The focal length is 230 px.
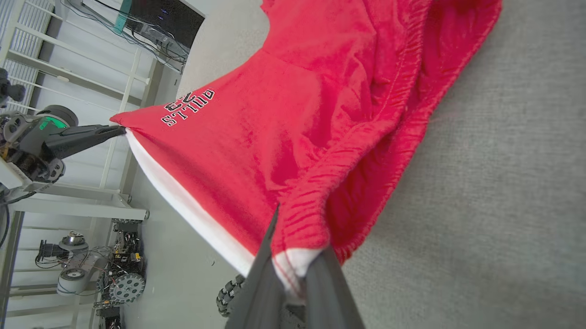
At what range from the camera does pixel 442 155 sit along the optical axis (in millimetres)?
130

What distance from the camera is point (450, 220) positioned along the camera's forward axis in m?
0.12

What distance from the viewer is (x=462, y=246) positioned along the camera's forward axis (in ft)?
0.39

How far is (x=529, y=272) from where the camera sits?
9.9 cm

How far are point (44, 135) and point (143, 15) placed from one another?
127.5 cm

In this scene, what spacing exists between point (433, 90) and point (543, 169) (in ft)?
0.21

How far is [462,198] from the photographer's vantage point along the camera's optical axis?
0.12 m

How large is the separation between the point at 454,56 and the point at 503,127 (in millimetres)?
48

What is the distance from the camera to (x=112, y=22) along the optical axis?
44.91 inches

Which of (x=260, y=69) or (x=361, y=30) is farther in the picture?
(x=260, y=69)

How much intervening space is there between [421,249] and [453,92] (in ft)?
0.31

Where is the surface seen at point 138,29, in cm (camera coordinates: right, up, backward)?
(-84.0, 74.3, -119.7)

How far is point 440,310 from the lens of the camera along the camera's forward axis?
121 mm

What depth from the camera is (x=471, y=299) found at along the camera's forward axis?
0.371ft

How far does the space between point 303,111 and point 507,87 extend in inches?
4.83

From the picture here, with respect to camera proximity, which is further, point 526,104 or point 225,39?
point 225,39

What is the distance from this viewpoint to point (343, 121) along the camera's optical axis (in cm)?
15.4

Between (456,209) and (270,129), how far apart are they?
14.2 cm

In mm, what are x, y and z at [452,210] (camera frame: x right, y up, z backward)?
(90, -26, -124)

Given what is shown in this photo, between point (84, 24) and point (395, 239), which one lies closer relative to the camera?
point (395, 239)

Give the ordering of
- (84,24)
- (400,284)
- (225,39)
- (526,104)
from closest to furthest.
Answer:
(526,104) < (400,284) < (225,39) < (84,24)

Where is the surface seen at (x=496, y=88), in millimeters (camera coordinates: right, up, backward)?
(110, 41, -117)

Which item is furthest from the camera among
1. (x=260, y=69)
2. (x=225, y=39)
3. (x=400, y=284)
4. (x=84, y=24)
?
(x=84, y=24)
